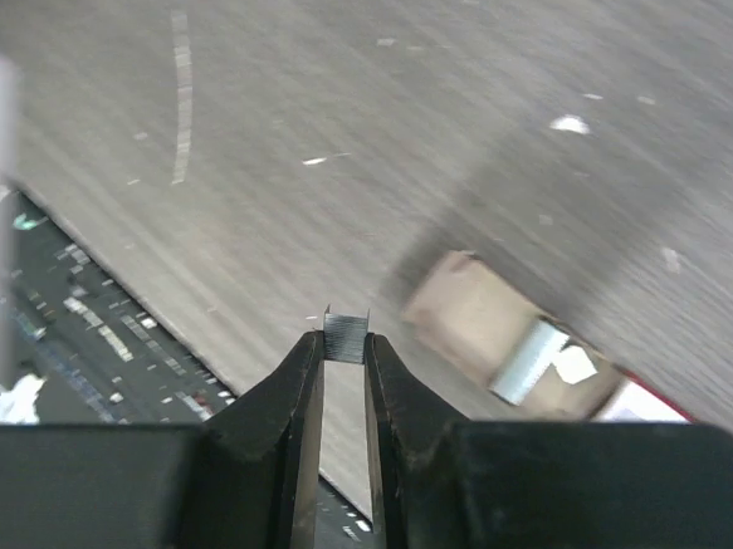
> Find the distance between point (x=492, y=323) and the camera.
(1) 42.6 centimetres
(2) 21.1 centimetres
(2)
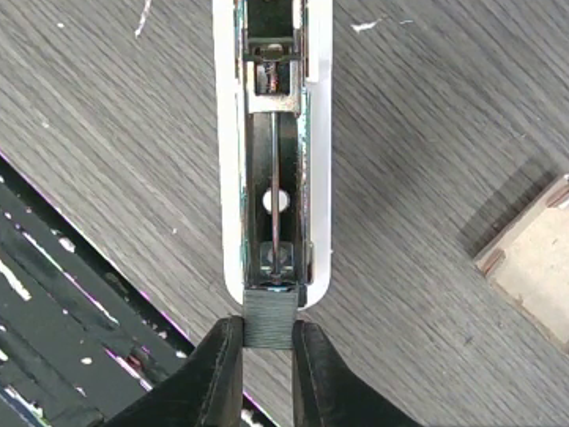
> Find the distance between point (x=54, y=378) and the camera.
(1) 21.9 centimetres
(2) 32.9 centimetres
(1)
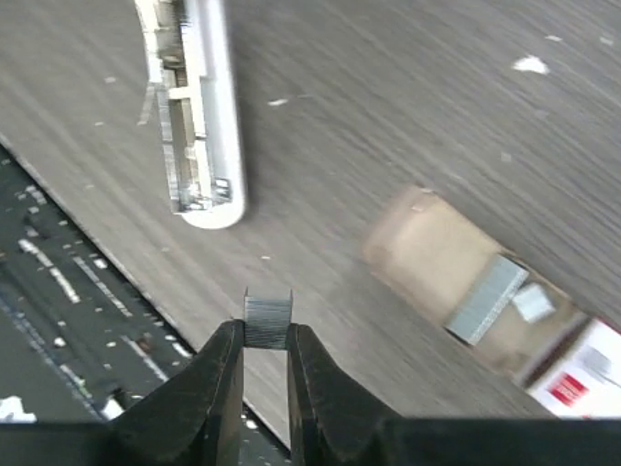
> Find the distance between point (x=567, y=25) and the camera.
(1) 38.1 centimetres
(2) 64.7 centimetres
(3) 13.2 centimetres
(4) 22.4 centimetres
(4)
